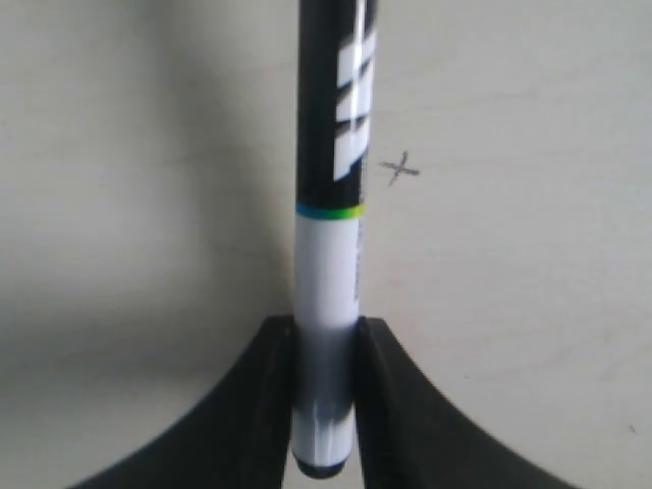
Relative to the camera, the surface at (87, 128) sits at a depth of 113mm.
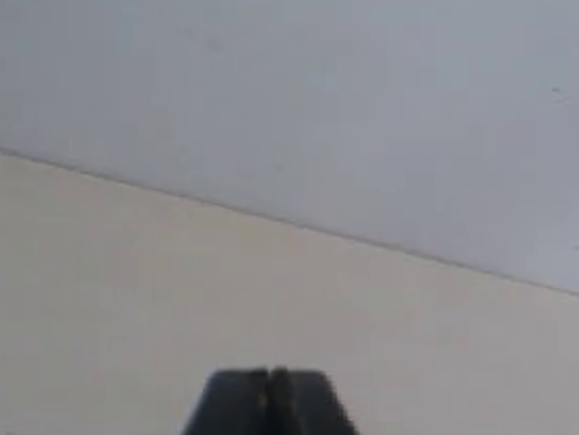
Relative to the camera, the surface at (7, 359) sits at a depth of 547mm.
